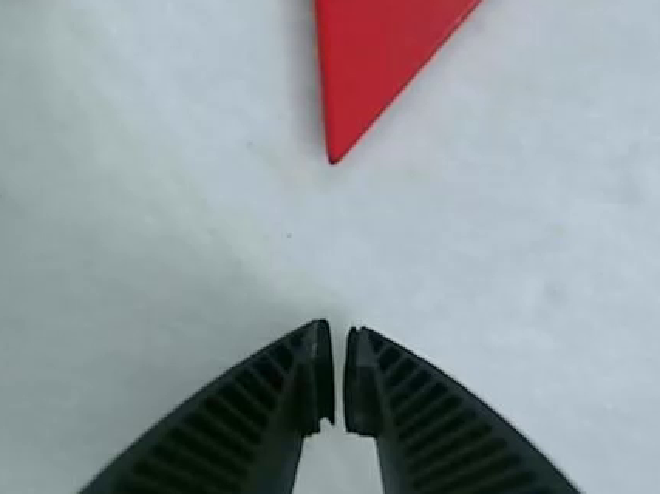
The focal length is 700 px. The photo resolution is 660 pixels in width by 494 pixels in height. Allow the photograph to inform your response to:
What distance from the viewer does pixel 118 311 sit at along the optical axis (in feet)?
0.434

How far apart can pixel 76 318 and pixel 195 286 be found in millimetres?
23

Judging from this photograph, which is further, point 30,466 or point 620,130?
point 30,466

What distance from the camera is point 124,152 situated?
12.3 cm

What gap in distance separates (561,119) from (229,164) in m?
0.059

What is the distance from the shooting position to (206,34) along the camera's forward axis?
11.7 centimetres

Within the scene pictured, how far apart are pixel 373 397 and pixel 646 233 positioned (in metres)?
0.061

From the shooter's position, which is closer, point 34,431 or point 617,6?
point 617,6

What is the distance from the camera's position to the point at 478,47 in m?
0.118

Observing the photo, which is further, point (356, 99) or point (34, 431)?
point (34, 431)

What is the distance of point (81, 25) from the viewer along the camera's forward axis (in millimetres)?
117

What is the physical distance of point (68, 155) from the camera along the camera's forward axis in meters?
0.124

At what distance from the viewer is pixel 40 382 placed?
136mm

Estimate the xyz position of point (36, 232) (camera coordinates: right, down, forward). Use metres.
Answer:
(-0.052, -0.003, 0.128)

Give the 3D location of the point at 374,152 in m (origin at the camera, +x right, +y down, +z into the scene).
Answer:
(0.008, -0.017, 0.123)

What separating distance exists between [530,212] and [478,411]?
4.2 centimetres

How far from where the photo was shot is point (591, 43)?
117mm

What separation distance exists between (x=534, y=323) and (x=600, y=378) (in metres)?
0.019

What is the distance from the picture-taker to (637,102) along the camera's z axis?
12.0 cm

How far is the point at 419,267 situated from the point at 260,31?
0.165 feet

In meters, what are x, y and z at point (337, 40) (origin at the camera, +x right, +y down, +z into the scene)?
(0.001, -0.033, 0.111)
